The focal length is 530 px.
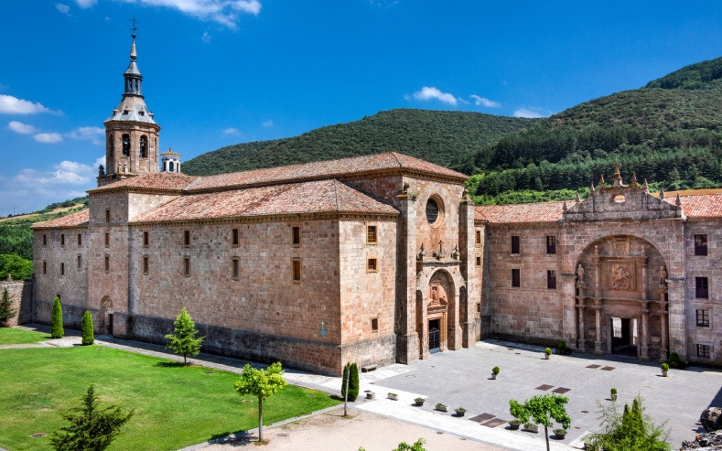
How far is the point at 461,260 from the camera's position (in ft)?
125

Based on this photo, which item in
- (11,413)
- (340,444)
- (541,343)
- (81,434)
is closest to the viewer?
(81,434)

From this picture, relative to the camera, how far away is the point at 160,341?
131ft

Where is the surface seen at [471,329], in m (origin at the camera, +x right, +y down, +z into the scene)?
(7.96, 7.50, 38.16)

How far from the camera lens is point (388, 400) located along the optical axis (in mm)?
25570

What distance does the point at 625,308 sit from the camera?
34.9 metres

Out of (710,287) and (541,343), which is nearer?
(710,287)

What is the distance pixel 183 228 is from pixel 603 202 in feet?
96.0

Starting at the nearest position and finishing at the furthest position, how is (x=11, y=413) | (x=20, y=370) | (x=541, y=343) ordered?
(x=11, y=413)
(x=20, y=370)
(x=541, y=343)

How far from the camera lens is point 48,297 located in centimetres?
5045

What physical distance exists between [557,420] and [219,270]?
2567 centimetres

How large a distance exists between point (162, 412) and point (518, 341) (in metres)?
26.0

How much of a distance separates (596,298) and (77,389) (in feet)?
104

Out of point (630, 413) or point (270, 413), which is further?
point (270, 413)

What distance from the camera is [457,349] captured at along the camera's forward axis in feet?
121

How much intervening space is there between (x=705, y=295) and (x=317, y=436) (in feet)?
82.6

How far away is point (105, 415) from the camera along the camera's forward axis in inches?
620

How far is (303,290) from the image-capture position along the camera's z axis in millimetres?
31243

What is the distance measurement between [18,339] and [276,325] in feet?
77.4

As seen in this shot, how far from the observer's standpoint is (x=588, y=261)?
1436 inches

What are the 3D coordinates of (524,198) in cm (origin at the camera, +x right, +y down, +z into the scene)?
(2235, -374, 7249)

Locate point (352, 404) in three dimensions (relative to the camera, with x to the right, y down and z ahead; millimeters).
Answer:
(-383, 8356, 24728)

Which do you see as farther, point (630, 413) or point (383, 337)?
point (383, 337)
